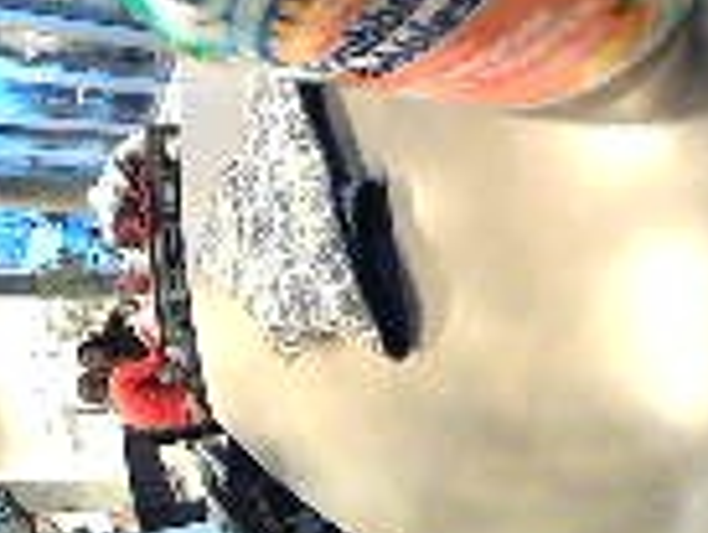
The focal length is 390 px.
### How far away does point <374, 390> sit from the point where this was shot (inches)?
About 10.8 in.

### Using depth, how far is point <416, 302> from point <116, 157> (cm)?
About 196.4 cm.

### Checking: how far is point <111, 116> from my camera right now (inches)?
About 149.1 in.

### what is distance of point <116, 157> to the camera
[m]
About 1.713 m.

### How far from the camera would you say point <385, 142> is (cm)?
About 22.7 cm.

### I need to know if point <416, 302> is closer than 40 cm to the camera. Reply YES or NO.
YES.

